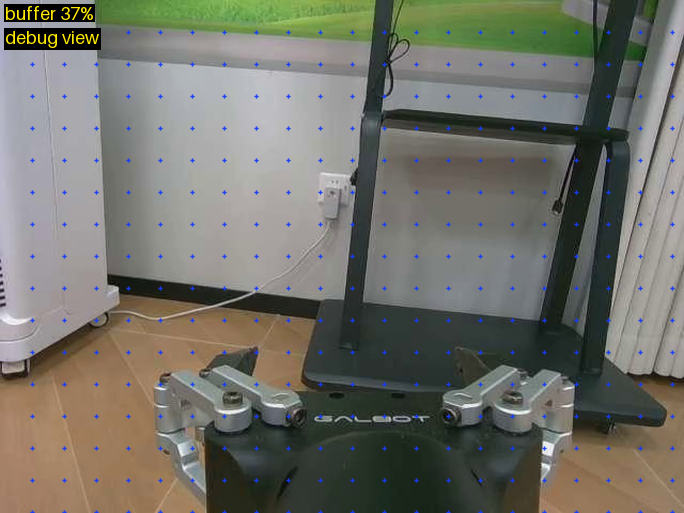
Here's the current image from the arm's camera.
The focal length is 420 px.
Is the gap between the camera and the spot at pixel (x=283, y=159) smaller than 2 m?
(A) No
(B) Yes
(B) Yes

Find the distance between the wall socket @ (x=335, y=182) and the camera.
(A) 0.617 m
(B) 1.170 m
(B) 1.170 m

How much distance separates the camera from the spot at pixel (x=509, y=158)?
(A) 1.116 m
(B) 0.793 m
(A) 1.116 m

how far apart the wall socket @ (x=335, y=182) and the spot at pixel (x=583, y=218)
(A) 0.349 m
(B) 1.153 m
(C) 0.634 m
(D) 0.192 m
(C) 0.634 m

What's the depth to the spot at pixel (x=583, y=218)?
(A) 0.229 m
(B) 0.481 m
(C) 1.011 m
(C) 1.011 m

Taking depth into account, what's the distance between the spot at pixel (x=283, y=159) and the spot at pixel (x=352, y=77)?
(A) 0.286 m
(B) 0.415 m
(A) 0.286 m

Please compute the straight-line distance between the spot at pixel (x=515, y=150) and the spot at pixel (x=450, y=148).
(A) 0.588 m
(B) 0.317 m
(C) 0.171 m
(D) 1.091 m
(C) 0.171 m

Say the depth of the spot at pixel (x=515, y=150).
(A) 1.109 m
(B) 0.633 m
(A) 1.109 m

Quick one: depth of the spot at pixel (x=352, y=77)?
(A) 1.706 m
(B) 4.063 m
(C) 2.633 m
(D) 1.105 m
(D) 1.105 m

